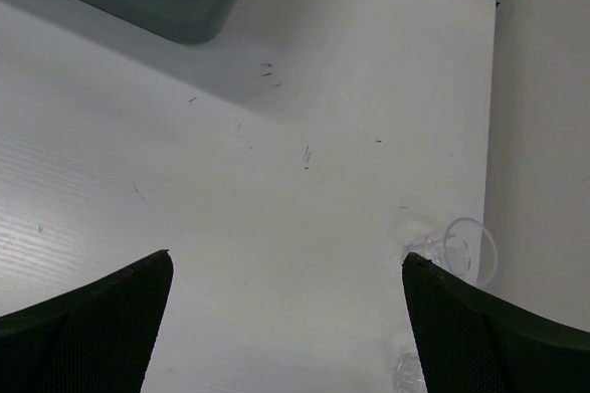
Q: Tell me how far the end effector's fingertips are from the plastic bin located at (x=184, y=7).
A: 24.4 centimeters
B: 43.4 centimeters
A: A
